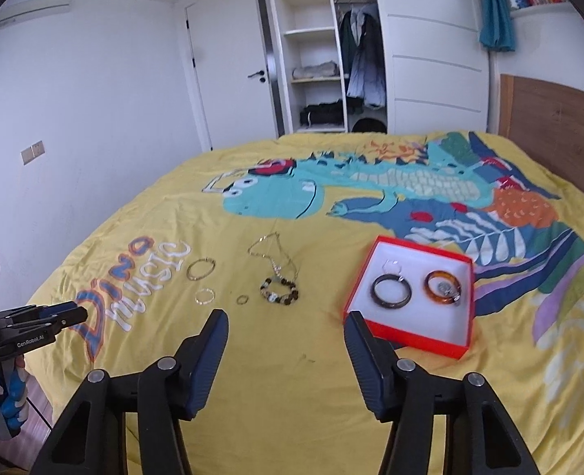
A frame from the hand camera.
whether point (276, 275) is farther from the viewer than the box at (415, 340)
Yep

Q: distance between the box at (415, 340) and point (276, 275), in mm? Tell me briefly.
A string stretched from the box at (415, 340) to point (276, 275) would measure 283 millimeters.

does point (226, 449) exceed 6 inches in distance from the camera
Yep

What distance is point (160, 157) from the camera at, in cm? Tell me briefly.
The distance between the lens and point (160, 157) is 194.2 centimeters.

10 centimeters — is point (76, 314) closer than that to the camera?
Nope

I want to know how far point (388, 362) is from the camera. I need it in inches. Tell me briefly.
Measured from the camera, point (388, 362) is 3.0 inches away.

